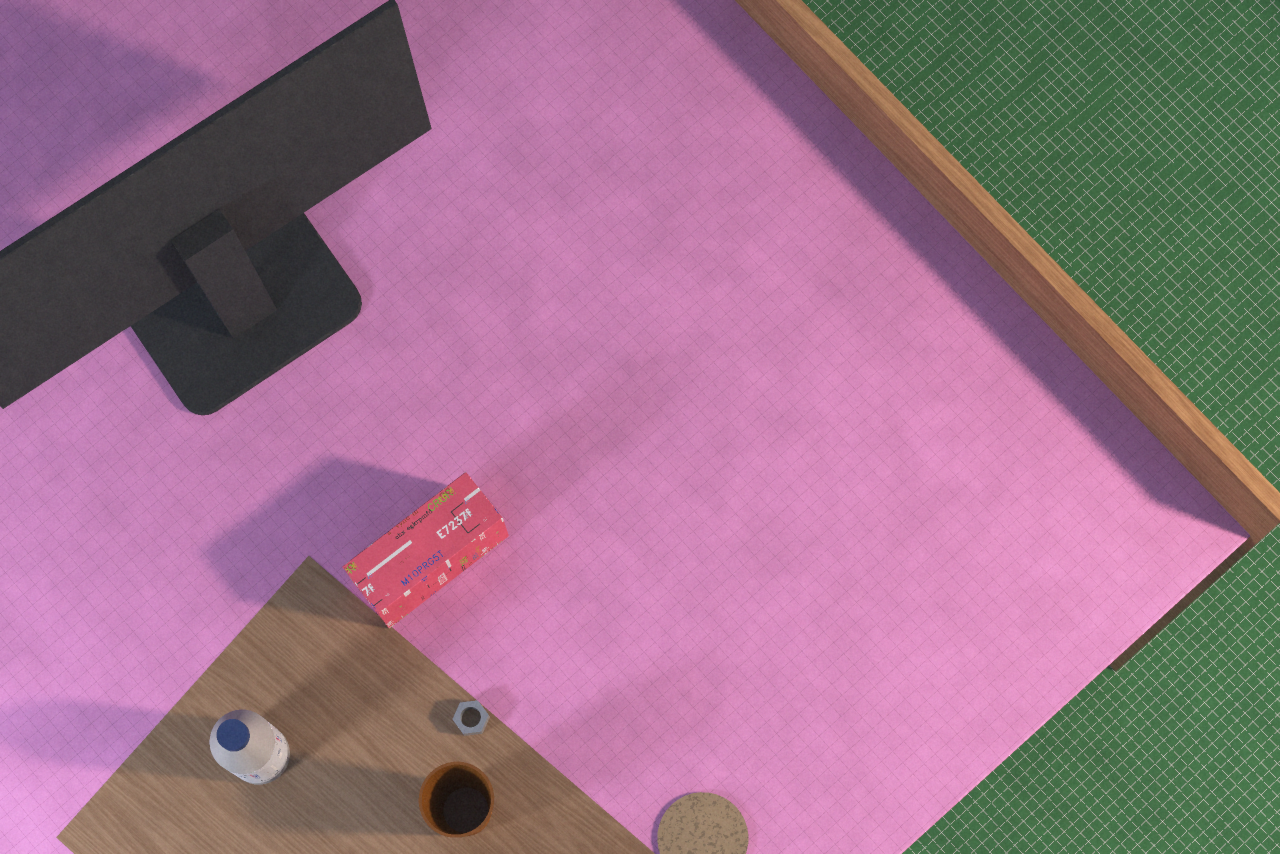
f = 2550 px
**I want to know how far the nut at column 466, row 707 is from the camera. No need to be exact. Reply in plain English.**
The scene depth at the nut at column 466, row 707 is 9 feet.

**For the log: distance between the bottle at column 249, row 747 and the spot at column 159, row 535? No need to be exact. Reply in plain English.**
The real-world distance between the bottle at column 249, row 747 and the spot at column 159, row 535 is approximately 1 foot.

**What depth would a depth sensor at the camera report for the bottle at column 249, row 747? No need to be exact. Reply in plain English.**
Seen from the camera, the bottle at column 249, row 747 lies at a depth of 8 feet.

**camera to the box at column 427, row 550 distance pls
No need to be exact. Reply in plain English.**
Measured from the camera, the box at column 427, row 550 is 8 feet away.

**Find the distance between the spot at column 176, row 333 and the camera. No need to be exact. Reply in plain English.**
The scene depth at the spot at column 176, row 333 is 9 feet.

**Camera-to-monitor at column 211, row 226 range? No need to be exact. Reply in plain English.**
The distance from the camera to the monitor at column 211, row 226 is 8 feet.

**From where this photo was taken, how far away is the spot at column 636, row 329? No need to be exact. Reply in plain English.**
Relative to the camera, the spot at column 636, row 329 sits at a depth of 9 feet.

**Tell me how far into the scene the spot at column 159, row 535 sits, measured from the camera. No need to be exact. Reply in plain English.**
The depth of the spot at column 159, row 535 is 9 feet.

